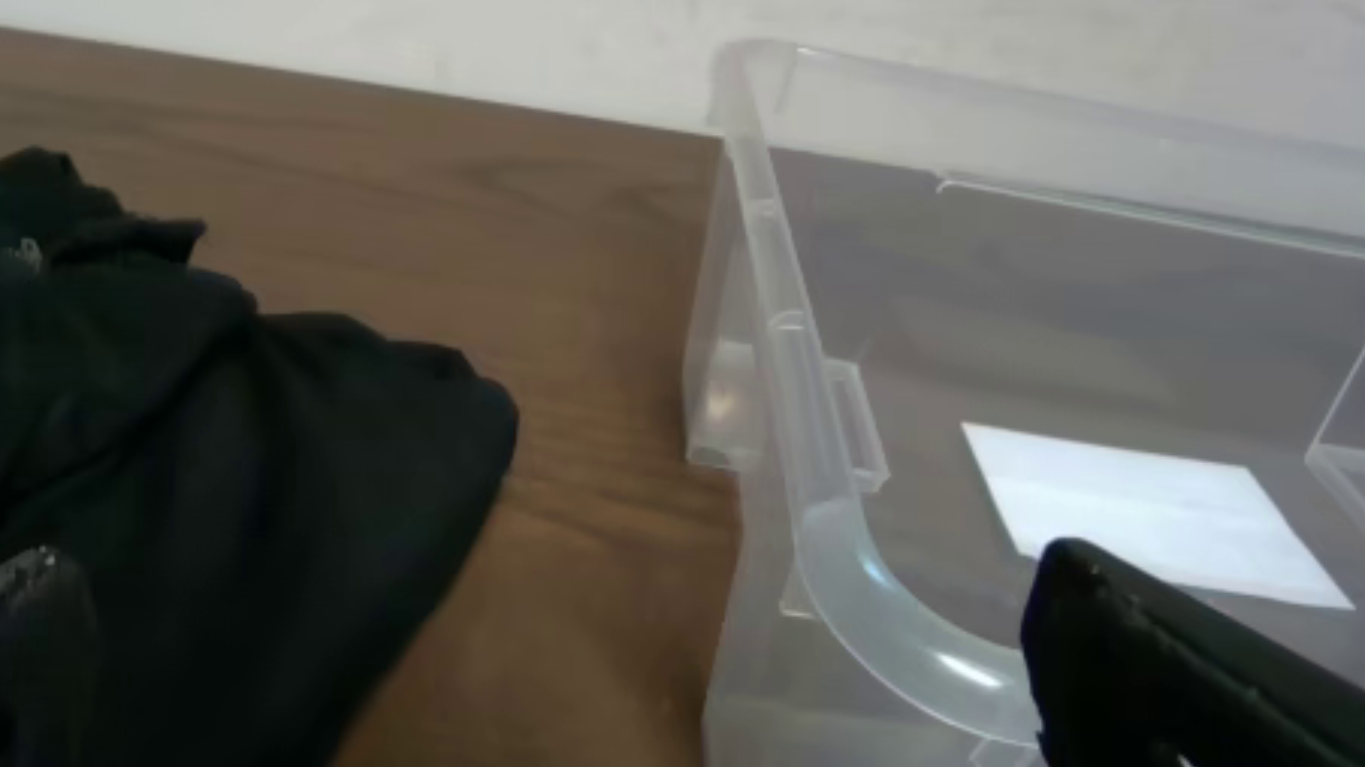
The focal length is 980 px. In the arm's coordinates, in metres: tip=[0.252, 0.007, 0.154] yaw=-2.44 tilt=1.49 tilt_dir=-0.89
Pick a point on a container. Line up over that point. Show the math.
Container: pixel (1112, 324)
Going straight down, the gripper lands: below the image
Error right in the image ~ 0.261 m
Error up in the image ~ 0.267 m
Image right, in the arm's axes = (cos(yaw), sin(yaw)) = (cos(-2.44), sin(-2.44)) = (-0.764, -0.645)
Image up, in the arm's axes = (-sin(yaw), cos(yaw)) = (0.645, -0.764)
Move = error right * image right + error up * image up = 0.261 * (-0.764, -0.645) + 0.267 * (0.645, -0.764) = (-0.027, -0.372) m
New position = tip + move = (0.252, 0.007) + (-0.027, -0.372) = (0.225, -0.365) m
Distance to move = sqrt((-0.027)**2 + (-0.372)**2) = 0.373 m
Already lined up (within 0.02 m)? 0.373 >= 0.02, so no
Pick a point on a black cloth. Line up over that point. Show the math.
Black cloth: pixel (19, 388)
Going straight down, the gripper lands: below the image
Error right in the image ~ -0.116 m
Error up in the image ~ 0.132 m
Image right, in the arm's axes = (cos(yaw), sin(yaw)) = (cos(-2.44), sin(-2.44)) = (-0.764, -0.645)
Image up, in the arm's axes = (-sin(yaw), cos(yaw)) = (0.645, -0.764)
Move = error right * image right + error up * image up = -0.116 * (-0.764, -0.645) + 0.132 * (0.645, -0.764) = (0.174, -0.026) m
New position = tip + move = (0.252, 0.007) + (0.174, -0.026) = (0.426, -0.019) m
Distance to move = sqrt(0.174**2 + (-0.026)**2) = 0.176 m
Already lined up (within 0.02 m)? 0.176 >= 0.02, so no
